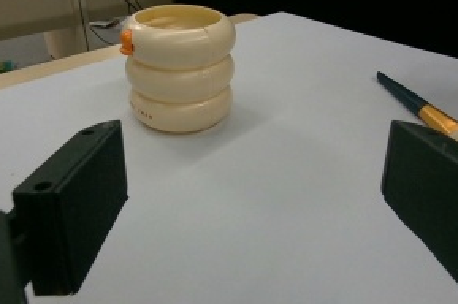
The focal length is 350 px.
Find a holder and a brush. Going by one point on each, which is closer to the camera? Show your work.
Holder: at (179, 68), depth ≈ 28.8 cm
Brush: at (436, 116), depth ≈ 34.1 cm
Comparison: 28.8 < 34.1
Closer to the camera: holder
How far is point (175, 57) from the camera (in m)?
0.28
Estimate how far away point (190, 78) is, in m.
0.29
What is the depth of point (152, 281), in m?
0.20
